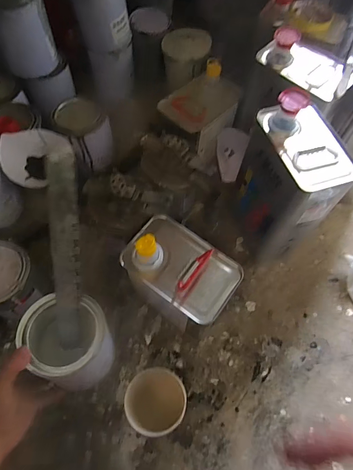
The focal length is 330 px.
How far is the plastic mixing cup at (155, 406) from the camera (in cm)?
52.9
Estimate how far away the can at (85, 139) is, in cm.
66.8
